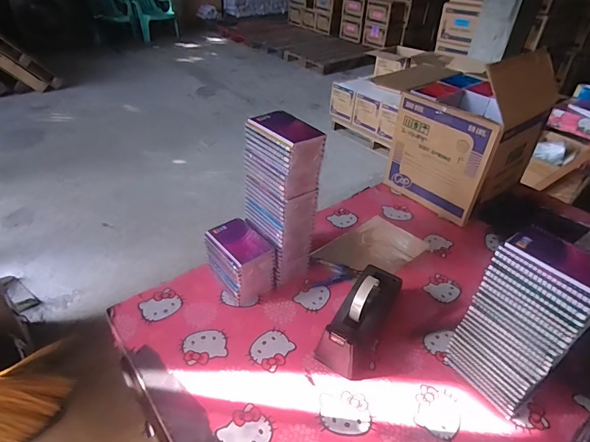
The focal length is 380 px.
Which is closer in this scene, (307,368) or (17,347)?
(307,368)

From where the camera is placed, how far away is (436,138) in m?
1.020

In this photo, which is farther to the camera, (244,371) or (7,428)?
(7,428)

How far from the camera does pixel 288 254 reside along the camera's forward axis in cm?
82.2

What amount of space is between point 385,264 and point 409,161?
1.178ft

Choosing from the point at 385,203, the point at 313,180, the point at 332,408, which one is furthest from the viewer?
the point at 385,203

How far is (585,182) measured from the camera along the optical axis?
7.163 feet

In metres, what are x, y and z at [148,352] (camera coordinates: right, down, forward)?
(-0.266, 0.240, 0.694)

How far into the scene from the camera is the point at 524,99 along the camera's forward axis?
0.916 metres

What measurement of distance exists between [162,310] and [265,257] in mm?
235

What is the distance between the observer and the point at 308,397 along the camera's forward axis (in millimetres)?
649

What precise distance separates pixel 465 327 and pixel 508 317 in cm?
8.8

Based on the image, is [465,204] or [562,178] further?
[562,178]

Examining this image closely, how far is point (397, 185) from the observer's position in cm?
118.3

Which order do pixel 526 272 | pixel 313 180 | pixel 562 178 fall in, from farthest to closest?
pixel 562 178, pixel 313 180, pixel 526 272

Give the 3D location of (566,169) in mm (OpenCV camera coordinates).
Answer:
(1530, -292, 2152)

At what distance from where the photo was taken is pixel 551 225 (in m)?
1.020

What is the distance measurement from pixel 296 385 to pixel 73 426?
1.258m

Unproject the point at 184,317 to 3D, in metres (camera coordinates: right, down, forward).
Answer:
(-0.222, 0.195, 0.770)

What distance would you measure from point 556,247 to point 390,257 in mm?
433

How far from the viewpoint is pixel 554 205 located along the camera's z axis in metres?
1.137

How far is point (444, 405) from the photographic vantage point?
64.7 centimetres

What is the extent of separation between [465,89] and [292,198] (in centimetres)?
68.7
